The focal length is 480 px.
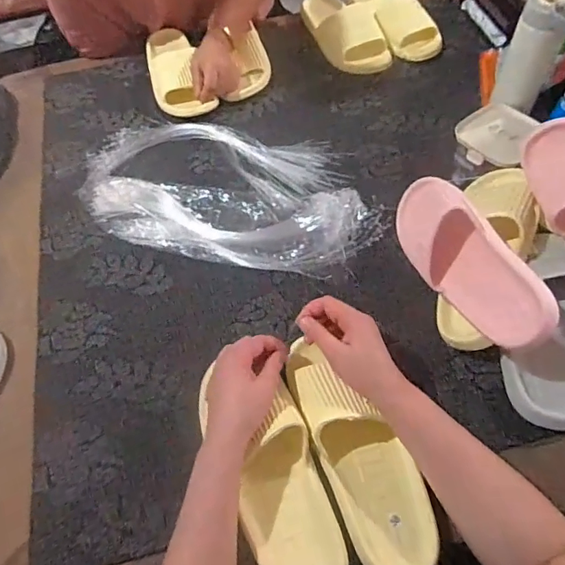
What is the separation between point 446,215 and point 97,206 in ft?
1.689

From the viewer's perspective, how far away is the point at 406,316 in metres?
0.630

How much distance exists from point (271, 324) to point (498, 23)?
75.8 cm

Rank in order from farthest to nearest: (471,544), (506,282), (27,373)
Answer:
(27,373), (506,282), (471,544)

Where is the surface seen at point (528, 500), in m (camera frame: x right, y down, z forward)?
(0.228, 0.202, 0.462)

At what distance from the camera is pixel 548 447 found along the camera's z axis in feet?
1.777

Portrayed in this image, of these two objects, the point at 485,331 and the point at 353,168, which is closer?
the point at 485,331

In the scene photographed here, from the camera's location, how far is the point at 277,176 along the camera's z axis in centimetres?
76.6

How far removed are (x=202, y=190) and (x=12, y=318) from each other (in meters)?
0.330

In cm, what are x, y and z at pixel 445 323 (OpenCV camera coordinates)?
(20.1, 5.0, 59.9)

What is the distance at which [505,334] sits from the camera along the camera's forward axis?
1.710ft

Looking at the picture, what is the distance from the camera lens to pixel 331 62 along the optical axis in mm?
900

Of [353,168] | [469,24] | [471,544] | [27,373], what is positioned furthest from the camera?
[469,24]

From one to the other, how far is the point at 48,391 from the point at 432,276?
0.498m

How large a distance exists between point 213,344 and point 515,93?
0.565 metres

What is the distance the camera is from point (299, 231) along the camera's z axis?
2.260 ft

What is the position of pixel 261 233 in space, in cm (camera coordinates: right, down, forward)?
(-3.1, -7.2, 70.1)

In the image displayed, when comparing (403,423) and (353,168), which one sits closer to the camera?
(403,423)

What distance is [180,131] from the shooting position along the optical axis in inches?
32.92

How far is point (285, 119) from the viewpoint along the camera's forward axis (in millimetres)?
842

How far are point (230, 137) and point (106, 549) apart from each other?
0.624m

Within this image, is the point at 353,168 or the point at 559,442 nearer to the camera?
the point at 559,442

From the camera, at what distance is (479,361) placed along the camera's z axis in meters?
0.589
